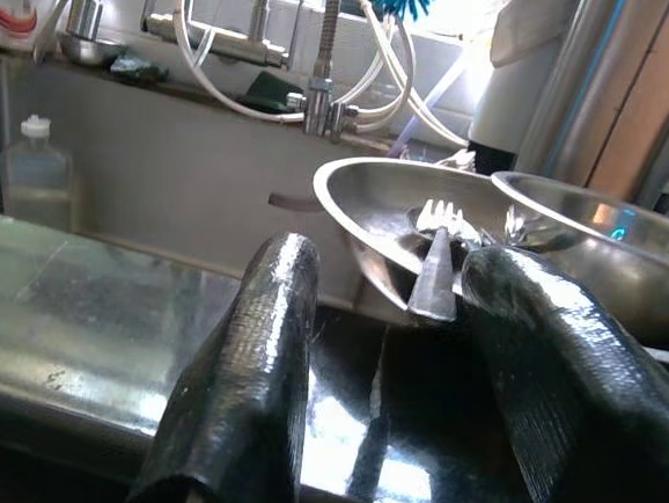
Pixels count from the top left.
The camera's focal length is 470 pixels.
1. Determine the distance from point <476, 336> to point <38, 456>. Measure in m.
The direct distance between point <476, 336> and point <38, 456> works out to 0.103 meters.
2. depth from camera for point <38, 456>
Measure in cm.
Point <38, 456> lies at roughly 10.9 centimeters from the camera.
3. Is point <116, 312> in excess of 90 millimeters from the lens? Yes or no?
yes
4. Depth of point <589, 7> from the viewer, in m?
The distance between the lens and point <589, 7> is 0.344 meters.
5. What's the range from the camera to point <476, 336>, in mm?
The range from the camera to point <476, 336> is 91 millimeters.
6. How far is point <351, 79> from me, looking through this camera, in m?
The range from the camera to point <351, 79> is 0.577 meters.
